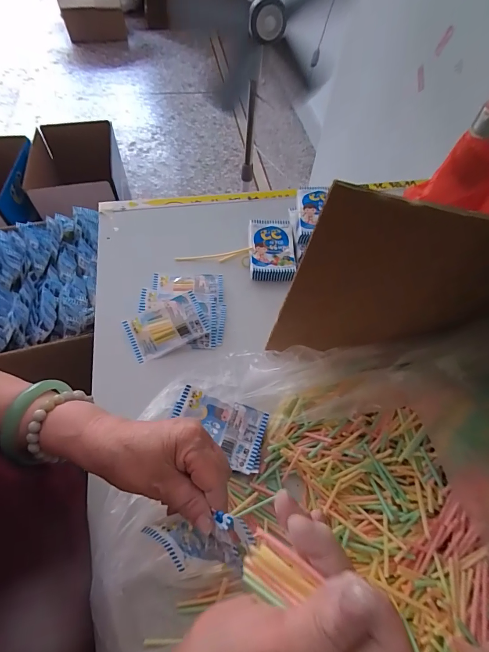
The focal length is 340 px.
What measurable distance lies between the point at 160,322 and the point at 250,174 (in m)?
0.86

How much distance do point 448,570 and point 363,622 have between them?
190 mm

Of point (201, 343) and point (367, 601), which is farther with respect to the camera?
point (201, 343)

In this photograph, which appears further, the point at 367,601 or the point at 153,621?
the point at 153,621

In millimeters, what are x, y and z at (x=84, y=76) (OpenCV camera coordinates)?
(-1054, -1643, 2224)

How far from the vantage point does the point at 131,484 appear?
25.8 centimetres

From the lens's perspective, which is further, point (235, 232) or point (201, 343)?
point (235, 232)

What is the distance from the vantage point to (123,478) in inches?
10.15

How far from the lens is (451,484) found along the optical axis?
0.32 meters

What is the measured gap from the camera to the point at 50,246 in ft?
2.12

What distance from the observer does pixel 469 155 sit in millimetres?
479

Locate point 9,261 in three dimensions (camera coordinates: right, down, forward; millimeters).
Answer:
(-428, -117, 614)

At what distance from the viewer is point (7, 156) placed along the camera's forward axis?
3.313 ft

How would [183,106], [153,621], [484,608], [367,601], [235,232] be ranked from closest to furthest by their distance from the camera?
[367,601] < [484,608] < [153,621] < [235,232] < [183,106]

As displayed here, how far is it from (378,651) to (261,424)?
9.04 inches

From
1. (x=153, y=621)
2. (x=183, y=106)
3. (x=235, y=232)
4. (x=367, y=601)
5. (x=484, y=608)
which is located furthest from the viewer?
(x=183, y=106)

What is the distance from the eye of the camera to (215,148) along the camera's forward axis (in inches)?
70.67

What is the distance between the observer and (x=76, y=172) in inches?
47.53

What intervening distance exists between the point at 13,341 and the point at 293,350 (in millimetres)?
466

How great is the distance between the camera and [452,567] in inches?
11.70

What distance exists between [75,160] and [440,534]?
137.8 centimetres

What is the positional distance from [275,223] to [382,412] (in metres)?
0.34

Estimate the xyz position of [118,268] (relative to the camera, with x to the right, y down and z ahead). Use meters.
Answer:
(-0.210, -0.096, 0.565)
